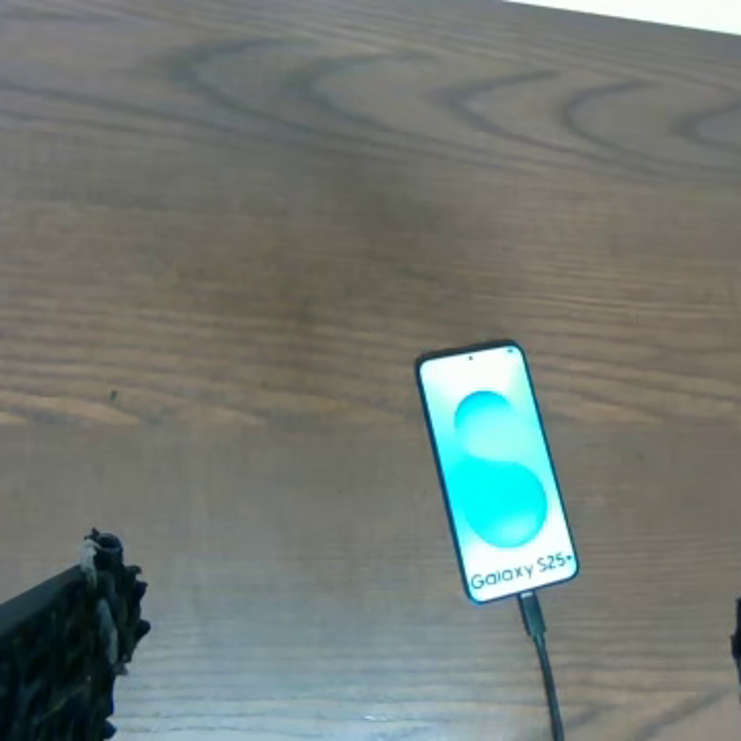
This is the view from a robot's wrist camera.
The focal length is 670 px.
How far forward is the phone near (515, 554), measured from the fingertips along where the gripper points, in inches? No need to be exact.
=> 10
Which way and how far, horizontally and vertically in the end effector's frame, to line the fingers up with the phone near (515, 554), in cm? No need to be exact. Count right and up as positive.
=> (5, -21)
